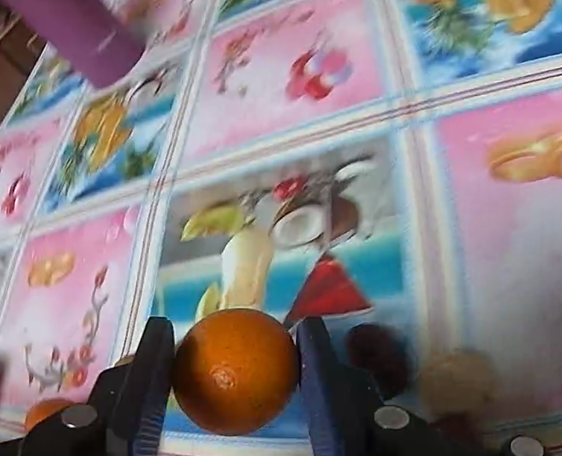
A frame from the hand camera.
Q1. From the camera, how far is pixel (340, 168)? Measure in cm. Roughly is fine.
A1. 21 centimetres

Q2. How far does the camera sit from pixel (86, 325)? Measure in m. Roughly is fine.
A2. 0.24 metres

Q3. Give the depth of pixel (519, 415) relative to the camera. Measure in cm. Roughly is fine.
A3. 12 centimetres

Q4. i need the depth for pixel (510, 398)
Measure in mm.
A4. 126 millimetres

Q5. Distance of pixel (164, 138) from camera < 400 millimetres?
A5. yes

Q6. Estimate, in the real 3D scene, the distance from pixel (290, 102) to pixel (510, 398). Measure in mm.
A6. 186 millimetres

